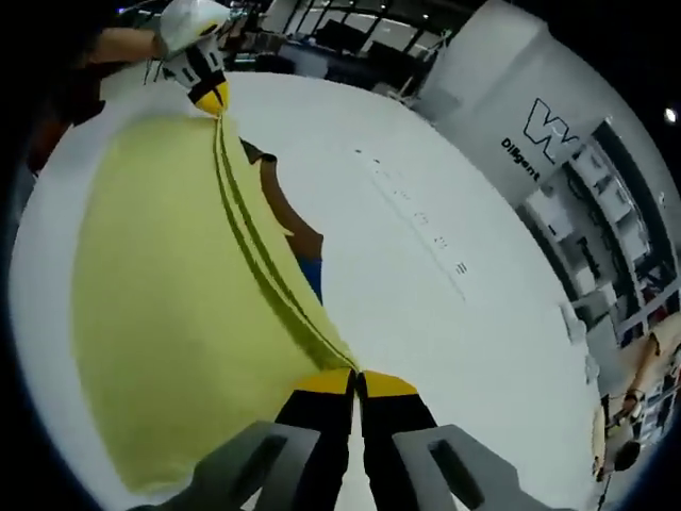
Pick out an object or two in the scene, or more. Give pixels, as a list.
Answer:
- white wall [500,85]

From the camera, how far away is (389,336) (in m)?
0.170

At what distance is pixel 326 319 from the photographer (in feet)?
0.455

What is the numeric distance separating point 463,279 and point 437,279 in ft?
0.160

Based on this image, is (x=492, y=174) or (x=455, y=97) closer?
(x=455, y=97)

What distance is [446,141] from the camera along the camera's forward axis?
2.306ft

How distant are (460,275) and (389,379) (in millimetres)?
203

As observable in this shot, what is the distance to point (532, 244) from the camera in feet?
1.783

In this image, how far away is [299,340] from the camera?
134 millimetres

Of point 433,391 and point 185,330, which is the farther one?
point 433,391

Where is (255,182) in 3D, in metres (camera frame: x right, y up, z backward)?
(-0.091, 0.079, -0.187)

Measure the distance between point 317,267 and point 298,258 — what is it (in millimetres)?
16

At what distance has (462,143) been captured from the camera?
1945 mm

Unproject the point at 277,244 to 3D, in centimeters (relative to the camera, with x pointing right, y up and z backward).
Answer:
(-5.4, 1.6, -15.5)

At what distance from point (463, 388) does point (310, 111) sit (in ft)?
1.583

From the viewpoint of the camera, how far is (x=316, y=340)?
0.137 metres

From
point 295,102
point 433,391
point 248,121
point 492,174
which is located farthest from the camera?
point 492,174

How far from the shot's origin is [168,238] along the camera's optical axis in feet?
0.403
